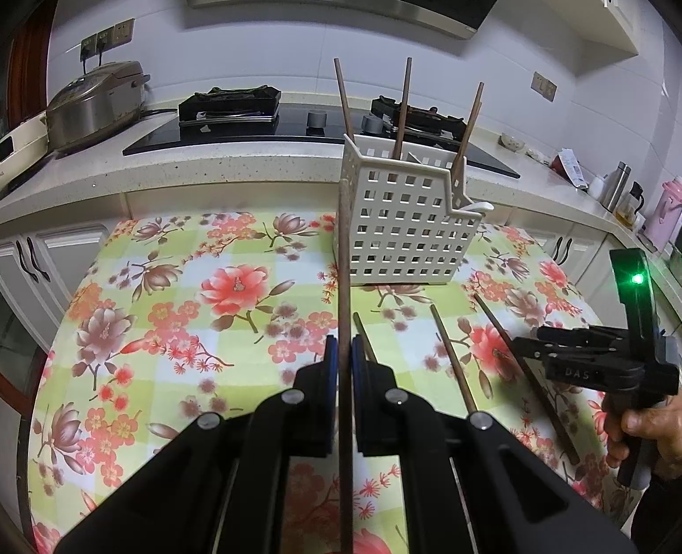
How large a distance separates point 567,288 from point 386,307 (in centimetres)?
37.8

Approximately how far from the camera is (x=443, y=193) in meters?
0.233

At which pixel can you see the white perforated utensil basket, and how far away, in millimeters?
[404,225], 255 millimeters

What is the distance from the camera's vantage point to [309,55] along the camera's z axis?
25.91 inches

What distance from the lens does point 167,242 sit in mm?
322

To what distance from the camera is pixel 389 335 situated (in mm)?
263

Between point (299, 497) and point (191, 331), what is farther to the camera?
point (191, 331)

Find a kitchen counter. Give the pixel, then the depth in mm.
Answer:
(257,167), 334 mm

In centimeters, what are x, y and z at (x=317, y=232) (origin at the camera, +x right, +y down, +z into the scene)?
(-3.3, -6.2, 37.5)

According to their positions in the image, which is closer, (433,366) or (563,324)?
(433,366)

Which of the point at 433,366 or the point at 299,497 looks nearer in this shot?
the point at 299,497

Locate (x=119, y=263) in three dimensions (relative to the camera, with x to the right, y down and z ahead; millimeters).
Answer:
(-298, -19, 278)

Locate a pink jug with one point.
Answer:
(669, 216)

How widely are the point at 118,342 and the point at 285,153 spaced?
1.010ft

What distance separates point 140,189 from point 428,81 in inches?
37.63

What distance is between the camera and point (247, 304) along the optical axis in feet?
0.876

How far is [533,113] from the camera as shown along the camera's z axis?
0.846m

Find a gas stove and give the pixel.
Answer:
[231, 105]

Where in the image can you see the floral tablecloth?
(191, 296)

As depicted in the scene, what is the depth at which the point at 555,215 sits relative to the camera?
483mm

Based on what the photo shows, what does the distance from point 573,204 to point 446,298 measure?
559 millimetres

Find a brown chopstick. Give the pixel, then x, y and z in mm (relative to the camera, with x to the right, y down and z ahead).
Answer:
[345,269], at (3, -5, 166)

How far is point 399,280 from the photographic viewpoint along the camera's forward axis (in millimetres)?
308
